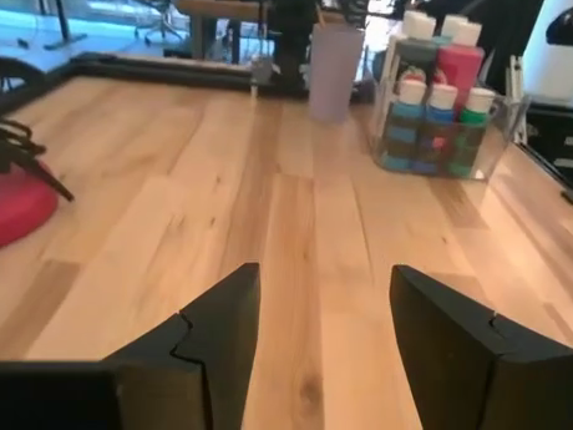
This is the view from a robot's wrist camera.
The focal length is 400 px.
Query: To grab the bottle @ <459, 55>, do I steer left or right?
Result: right
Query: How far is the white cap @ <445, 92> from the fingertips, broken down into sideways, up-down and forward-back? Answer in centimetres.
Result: right: 16.1 cm, then up: 2.5 cm, then forward: 36.5 cm
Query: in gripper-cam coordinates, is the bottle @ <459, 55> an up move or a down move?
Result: up
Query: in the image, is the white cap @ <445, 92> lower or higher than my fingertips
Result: higher
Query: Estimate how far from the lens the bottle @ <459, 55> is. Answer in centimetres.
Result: approximately 44.7 cm
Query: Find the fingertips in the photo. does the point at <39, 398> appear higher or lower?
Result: lower
